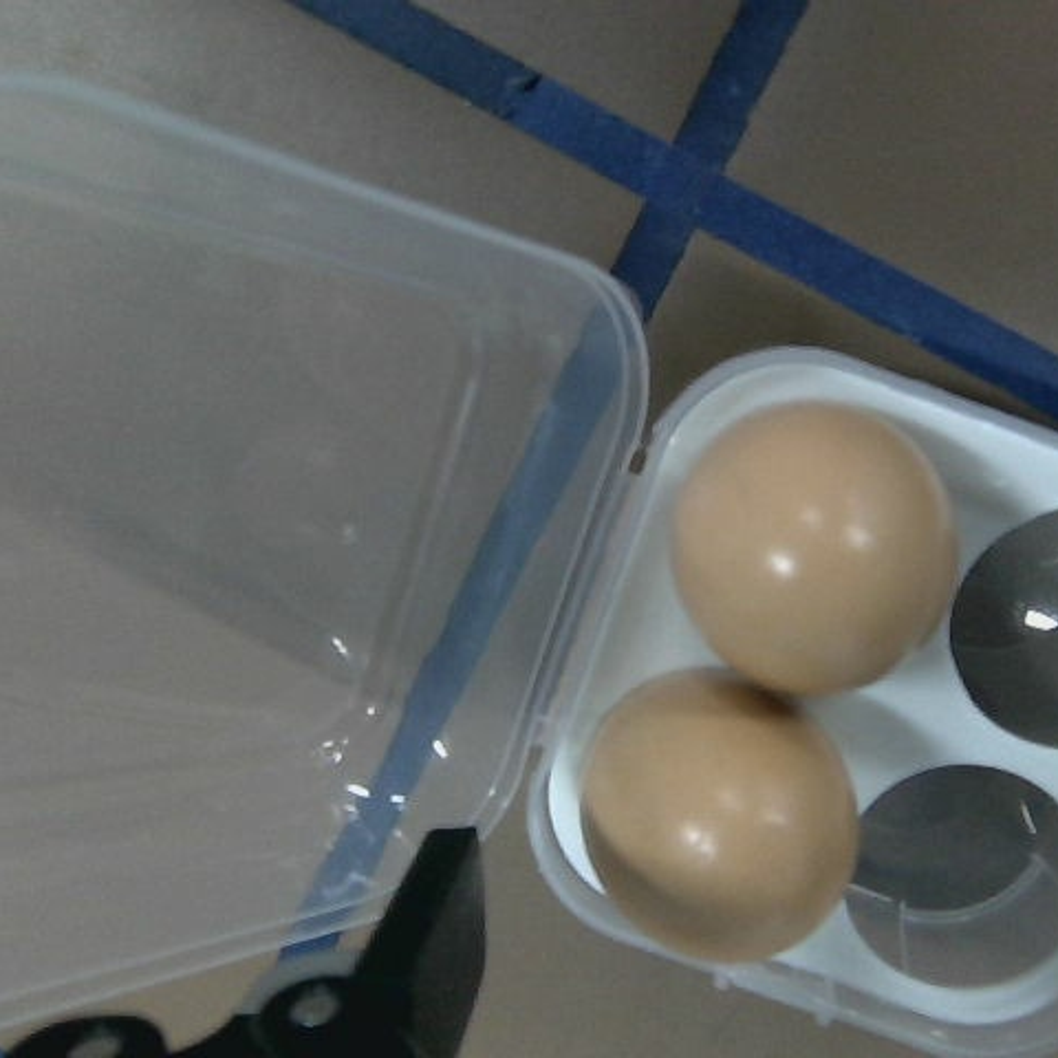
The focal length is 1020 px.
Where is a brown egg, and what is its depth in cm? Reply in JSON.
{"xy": [717, 792], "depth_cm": 14.4}
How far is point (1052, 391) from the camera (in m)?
0.18
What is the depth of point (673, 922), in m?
0.15
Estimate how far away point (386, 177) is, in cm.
18.1
